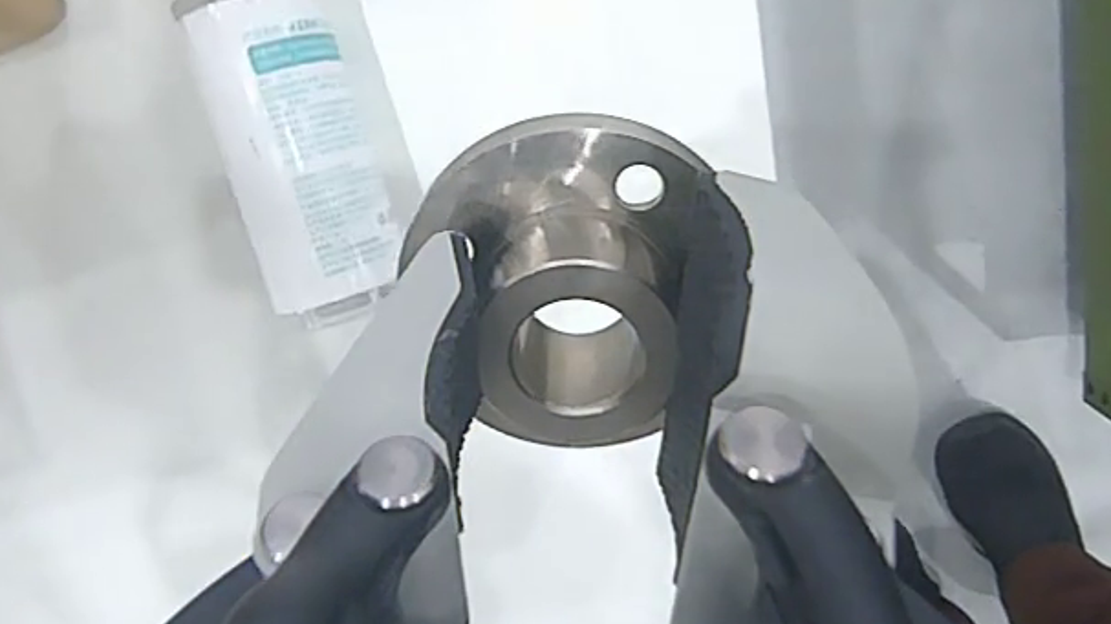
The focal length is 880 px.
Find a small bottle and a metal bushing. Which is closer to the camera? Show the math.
Small bottle: at (308, 178), depth ≈ 23.4 cm
Metal bushing: at (570, 205), depth ≈ 12.6 cm
Comparison: 12.6 < 23.4
Closer to the camera: metal bushing
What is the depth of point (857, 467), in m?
0.10
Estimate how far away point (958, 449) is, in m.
0.86
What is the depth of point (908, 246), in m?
0.85
